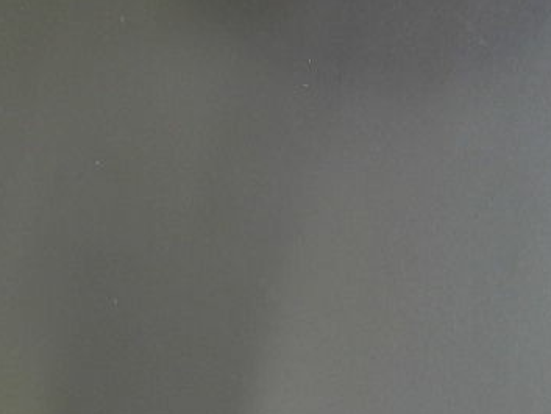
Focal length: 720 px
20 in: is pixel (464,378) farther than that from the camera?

no

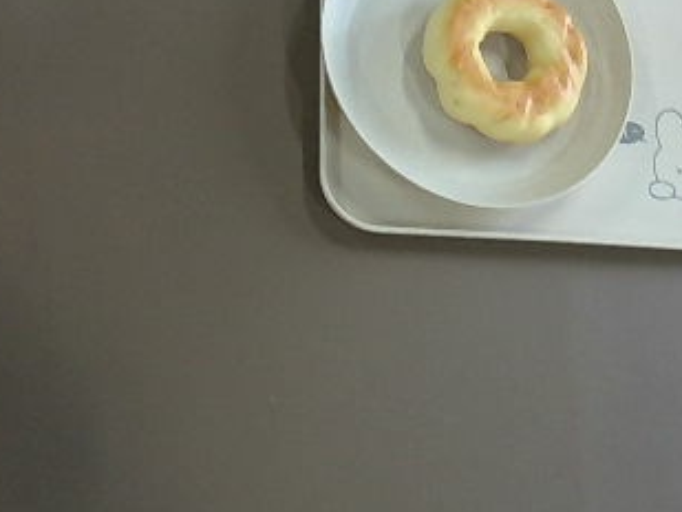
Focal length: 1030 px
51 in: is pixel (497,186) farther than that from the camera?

no

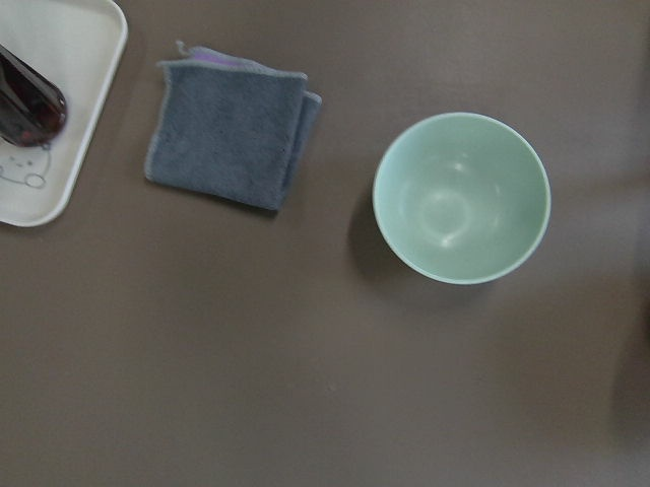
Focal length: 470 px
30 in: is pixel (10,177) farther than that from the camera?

no

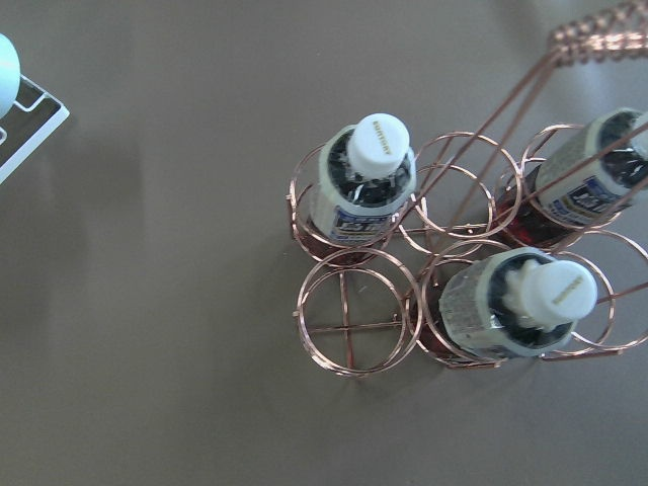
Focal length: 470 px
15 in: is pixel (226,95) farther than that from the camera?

yes

